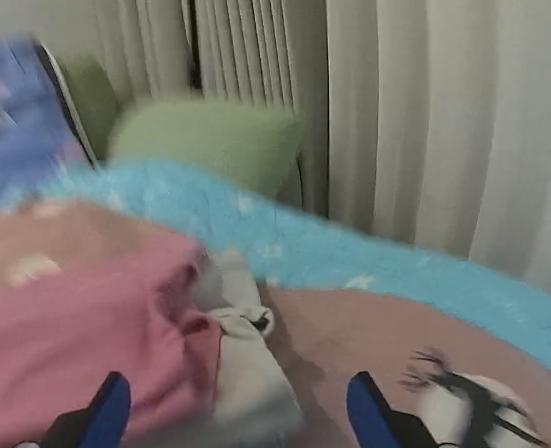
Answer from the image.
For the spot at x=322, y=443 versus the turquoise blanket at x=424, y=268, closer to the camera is the spot at x=322, y=443.
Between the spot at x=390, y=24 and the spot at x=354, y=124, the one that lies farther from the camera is the spot at x=354, y=124.
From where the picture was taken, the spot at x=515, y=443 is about 0.144 metres away.
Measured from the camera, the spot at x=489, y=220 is 0.568 metres away.
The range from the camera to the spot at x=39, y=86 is 0.828 metres.
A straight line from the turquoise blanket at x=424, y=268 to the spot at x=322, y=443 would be 0.216 metres long.
